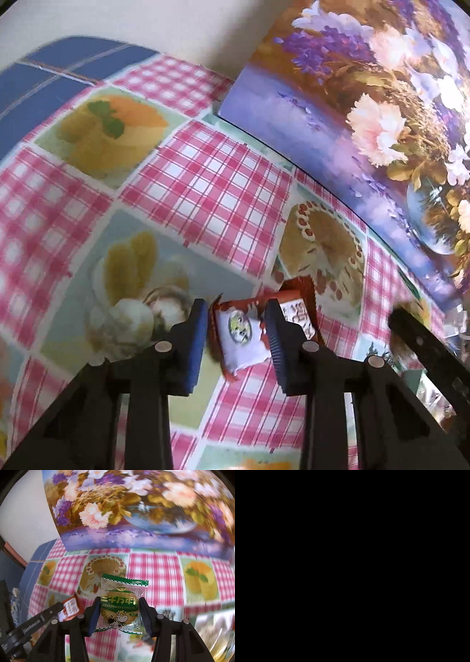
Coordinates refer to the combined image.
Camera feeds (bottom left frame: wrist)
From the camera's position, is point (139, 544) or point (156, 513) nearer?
point (156, 513)

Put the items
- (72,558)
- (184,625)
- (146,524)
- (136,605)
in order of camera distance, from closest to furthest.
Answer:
(184,625) < (136,605) < (146,524) < (72,558)

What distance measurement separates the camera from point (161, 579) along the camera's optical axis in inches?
6.87

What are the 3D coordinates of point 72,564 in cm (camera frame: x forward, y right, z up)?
(25.8, -13.7, 0.7)

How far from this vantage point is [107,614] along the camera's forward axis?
0.294 feet

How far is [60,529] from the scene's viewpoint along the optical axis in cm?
24.4

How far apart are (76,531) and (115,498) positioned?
5.82 inches

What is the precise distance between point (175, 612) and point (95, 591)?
0.17 meters

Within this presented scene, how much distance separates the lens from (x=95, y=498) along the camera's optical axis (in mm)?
166

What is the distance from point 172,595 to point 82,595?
196 mm

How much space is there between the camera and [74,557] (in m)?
0.28

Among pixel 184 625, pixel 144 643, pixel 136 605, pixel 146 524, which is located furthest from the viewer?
pixel 146 524

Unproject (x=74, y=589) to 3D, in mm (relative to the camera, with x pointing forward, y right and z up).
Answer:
(210, -110, -58)

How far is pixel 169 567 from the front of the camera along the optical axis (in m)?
0.18

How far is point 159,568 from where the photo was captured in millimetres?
189

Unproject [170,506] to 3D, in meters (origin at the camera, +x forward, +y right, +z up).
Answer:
(0.137, 0.109, 0.127)

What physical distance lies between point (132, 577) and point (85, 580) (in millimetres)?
115

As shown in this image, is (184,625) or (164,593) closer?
(184,625)

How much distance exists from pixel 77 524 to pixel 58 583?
0.18 m

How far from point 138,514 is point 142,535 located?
0.05 meters

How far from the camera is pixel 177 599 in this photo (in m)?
0.14

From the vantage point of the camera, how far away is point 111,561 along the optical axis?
0.23 metres
